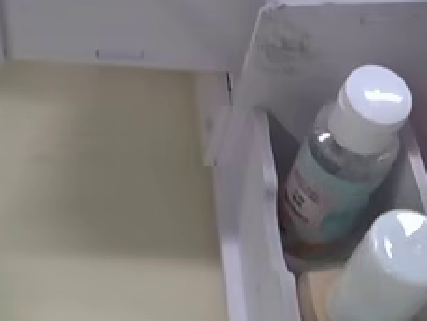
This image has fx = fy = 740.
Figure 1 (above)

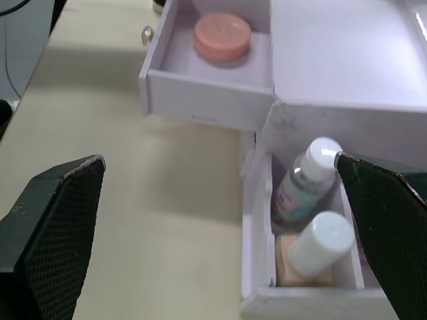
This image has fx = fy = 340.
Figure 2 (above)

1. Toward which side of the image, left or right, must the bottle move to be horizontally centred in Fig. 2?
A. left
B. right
A. left
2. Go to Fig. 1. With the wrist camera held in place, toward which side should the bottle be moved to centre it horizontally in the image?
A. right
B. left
B. left
